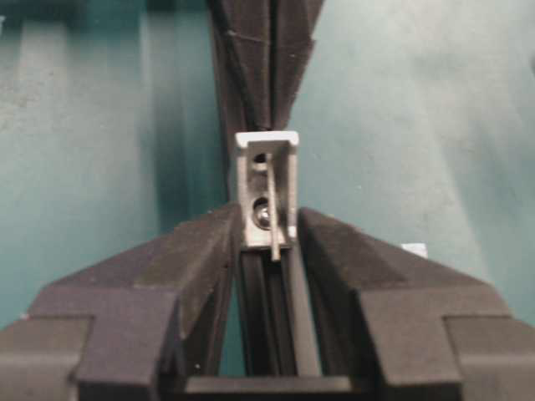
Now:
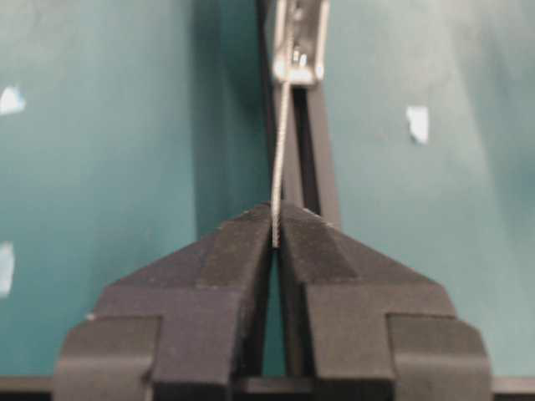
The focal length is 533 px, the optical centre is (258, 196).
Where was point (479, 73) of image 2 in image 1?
[478, 193]
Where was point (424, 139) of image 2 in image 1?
hidden
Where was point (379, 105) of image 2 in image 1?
hidden
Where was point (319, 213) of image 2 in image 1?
moved
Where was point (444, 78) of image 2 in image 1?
[439, 203]
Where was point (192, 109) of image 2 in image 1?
hidden
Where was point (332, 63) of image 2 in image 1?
[312, 198]
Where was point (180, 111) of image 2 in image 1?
hidden
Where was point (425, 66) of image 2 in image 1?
[417, 191]
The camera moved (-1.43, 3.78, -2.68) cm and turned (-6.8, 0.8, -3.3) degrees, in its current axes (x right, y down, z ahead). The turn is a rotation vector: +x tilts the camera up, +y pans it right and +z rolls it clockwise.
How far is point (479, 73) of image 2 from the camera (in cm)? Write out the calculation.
In image 1: (478, 193)
Lens distortion: small
Without the rotation = (478, 193) rotated by (6.8, -0.8, 3.3) degrees = (472, 142)
Disparity in y = 142 - 73 = 69 px
Pixels from centre = 142 - 196 = -54 px
Depth = (focal length * move down - pixels from centre * move ahead) / disparity = (533 * 3.78 - (-54) * (-2.68)) / 69 = (2014.74 - 144.72) / 69 = 1870.02 / 69 = 27.1 cm
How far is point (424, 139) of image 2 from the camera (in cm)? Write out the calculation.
In image 1: hidden, so can't triangulate
Depth: about 24.4 cm
